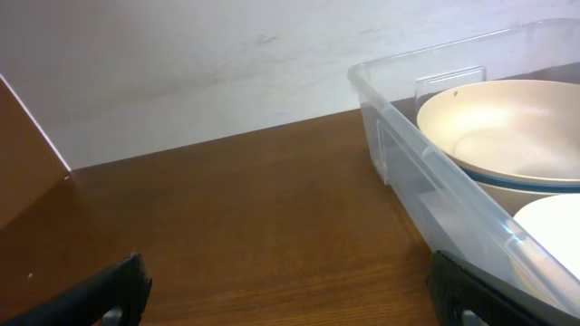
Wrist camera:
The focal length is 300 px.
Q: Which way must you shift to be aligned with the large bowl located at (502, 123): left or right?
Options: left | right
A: right
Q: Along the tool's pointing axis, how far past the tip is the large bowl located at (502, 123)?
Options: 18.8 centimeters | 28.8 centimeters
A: 28.8 centimeters
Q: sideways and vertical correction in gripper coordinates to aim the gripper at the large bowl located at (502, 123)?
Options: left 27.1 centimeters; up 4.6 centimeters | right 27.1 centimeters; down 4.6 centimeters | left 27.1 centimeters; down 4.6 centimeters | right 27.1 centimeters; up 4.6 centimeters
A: right 27.1 centimeters; down 4.6 centimeters
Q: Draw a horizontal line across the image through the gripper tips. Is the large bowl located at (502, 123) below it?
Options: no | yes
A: no
